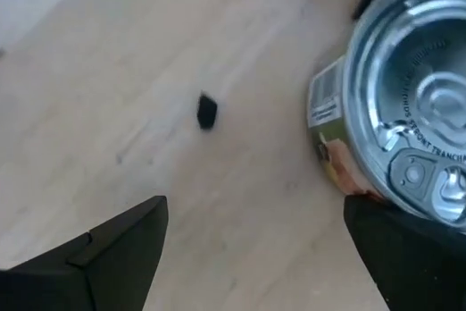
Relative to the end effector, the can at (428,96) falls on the right.
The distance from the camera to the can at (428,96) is 0.087 meters.
